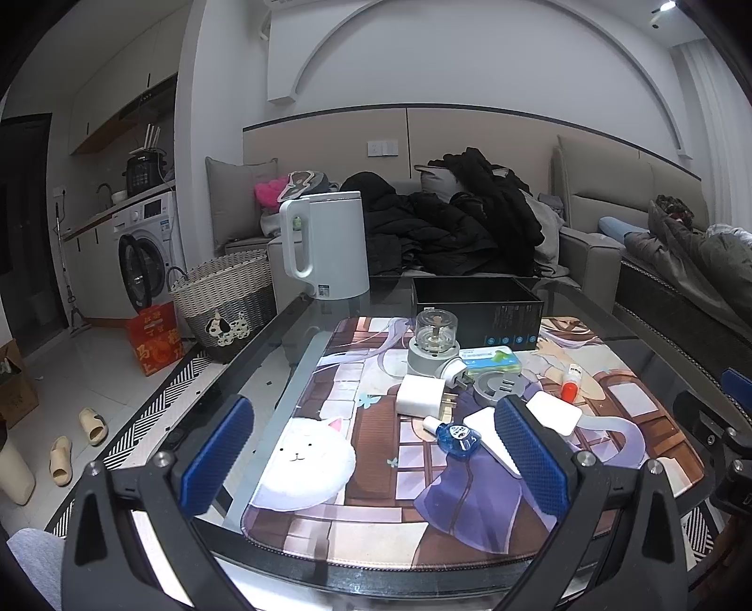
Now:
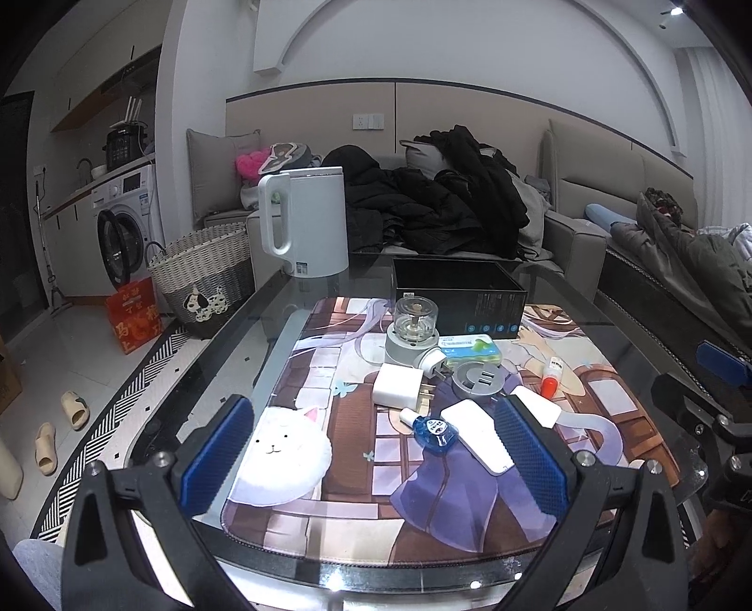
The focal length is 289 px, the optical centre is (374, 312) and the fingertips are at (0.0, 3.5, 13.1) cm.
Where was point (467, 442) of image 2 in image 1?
[490, 446]
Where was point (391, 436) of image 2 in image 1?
[414, 443]
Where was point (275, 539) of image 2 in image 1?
[295, 543]
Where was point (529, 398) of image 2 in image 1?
[546, 402]
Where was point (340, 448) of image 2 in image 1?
[364, 455]
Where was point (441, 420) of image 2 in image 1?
[463, 426]
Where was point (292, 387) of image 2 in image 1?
[316, 400]
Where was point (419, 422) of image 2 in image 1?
[442, 428]
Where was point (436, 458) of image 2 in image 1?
[459, 462]
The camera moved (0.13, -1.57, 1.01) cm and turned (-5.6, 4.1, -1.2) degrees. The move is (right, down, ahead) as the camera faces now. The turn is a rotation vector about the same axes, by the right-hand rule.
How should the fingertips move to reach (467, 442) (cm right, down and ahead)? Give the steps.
Same point in image 1: (490, 446)
Lens distortion: too large to triangulate
Depth by eye: about 22.0 cm
Right of the camera: about 8.0 cm
Down from the camera: about 11.1 cm
Offset = (right, down, depth) - fingertips = (8.0, 11.1, 22.0) - (0.0, 3.5, 13.1) = (8.0, 7.6, 8.9) cm
Between the fingers? no
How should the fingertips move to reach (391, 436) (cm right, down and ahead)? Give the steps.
Same point in image 1: (414, 443)
Lens distortion: too large to triangulate
Depth by eye: about 23.7 cm
Right of the camera: about 1.5 cm
Down from the camera: about 10.9 cm
Offset = (right, down, depth) - fingertips = (1.5, 10.9, 23.7) - (0.0, 3.5, 13.1) = (1.5, 7.4, 10.6) cm
Between the fingers? no
